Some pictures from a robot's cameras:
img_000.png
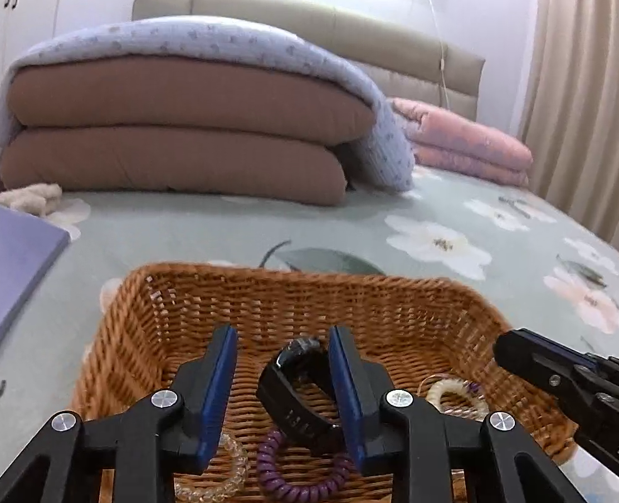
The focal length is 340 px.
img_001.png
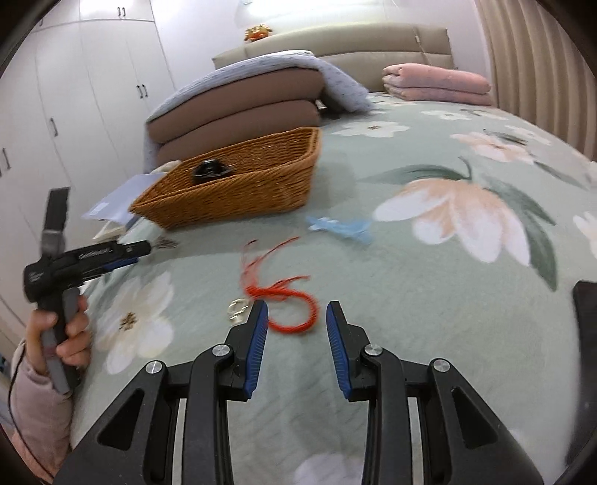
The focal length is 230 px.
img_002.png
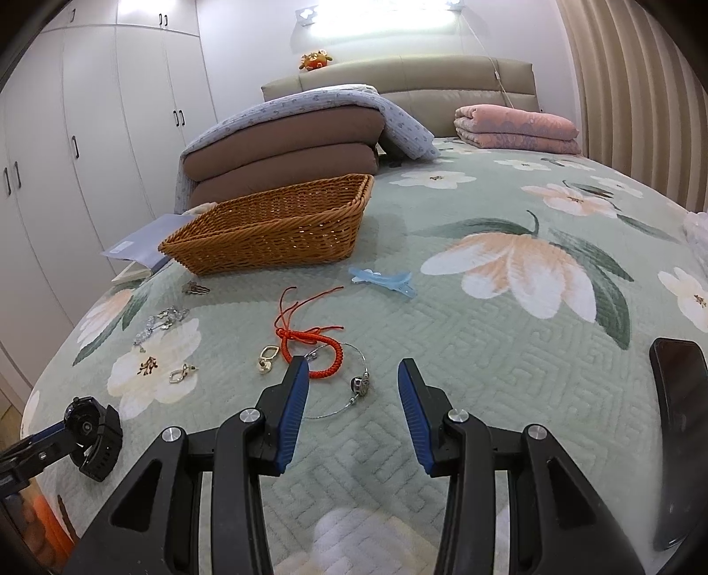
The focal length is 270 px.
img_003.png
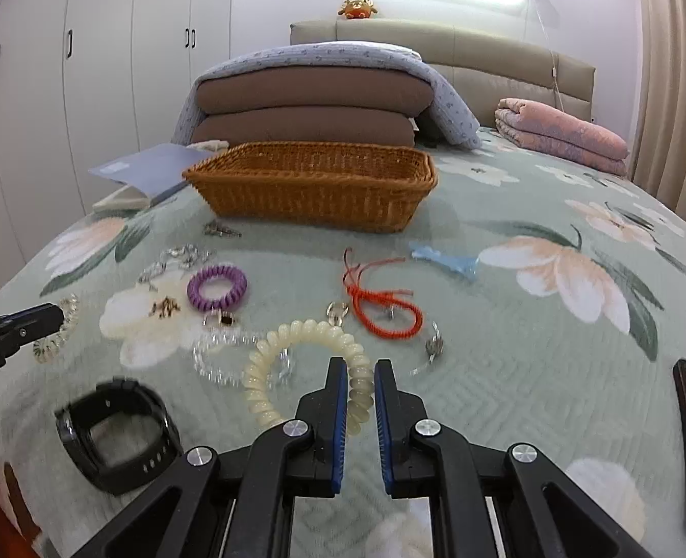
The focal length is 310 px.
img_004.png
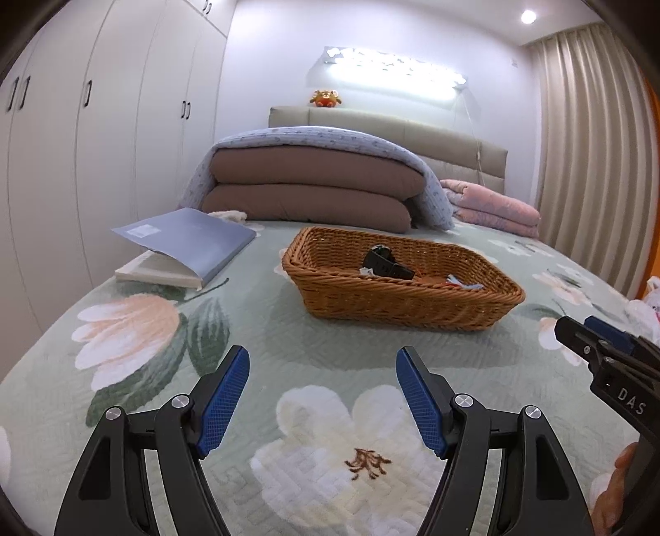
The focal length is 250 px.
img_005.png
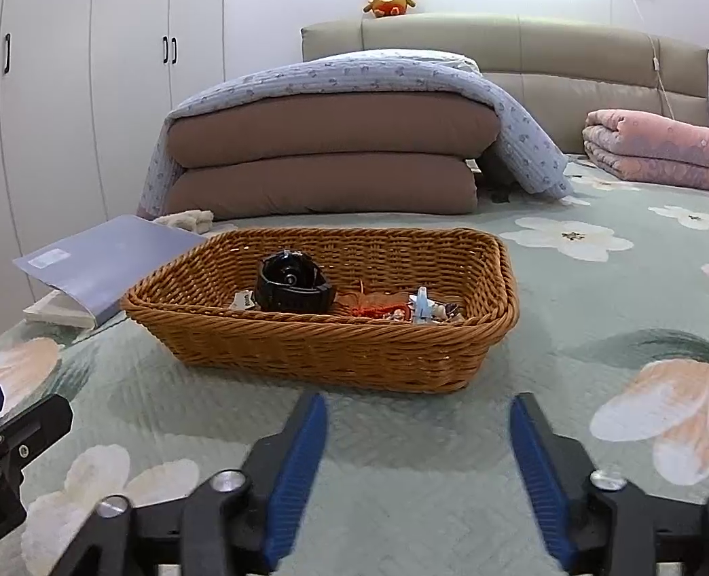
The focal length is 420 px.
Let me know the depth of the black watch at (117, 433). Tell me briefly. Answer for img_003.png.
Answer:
About 5.1 in.
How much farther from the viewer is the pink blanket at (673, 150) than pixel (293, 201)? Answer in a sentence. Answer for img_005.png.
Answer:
The pink blanket at (673, 150) is farther by 7.7 in.
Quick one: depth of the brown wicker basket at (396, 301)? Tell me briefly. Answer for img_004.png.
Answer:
Roughly 9.7 in.
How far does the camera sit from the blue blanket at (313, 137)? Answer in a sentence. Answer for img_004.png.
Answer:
It's roughly 24.5 in from the lens.
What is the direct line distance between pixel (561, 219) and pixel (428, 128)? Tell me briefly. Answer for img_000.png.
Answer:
Around 23.8 in.
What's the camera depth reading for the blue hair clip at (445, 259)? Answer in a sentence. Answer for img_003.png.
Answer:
That's 10.9 in.
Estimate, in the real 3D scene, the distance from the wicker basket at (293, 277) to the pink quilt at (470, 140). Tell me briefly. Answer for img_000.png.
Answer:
Approximately 46.2 in.
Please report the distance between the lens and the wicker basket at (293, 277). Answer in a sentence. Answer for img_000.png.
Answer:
The camera is 9.9 in from the wicker basket at (293, 277).
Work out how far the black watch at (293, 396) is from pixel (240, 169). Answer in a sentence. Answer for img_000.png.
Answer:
I get 16.6 in.
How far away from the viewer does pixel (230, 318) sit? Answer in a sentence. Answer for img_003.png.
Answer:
I'd estimate 8.4 in.
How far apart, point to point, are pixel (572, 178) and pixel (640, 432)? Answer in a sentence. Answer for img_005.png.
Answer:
I'd say 41.3 in.
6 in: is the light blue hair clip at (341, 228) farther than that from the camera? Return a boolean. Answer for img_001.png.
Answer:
true
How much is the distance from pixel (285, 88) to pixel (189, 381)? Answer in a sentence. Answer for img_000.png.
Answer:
It's about 20.1 in.
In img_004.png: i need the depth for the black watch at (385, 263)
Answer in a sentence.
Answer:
It's about 11.2 in away.
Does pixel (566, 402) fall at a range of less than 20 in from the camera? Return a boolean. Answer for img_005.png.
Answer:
true
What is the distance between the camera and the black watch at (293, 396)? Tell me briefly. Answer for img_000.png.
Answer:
Estimated at 6.3 in.
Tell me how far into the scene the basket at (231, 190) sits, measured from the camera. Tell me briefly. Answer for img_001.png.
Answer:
9.4 in from the camera.
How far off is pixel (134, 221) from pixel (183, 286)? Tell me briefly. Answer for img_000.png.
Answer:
Roughly 9.2 in.
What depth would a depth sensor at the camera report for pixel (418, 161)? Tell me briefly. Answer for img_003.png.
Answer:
15.7 in or so.
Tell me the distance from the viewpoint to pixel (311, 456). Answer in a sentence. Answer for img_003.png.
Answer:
The depth is 2.7 in.
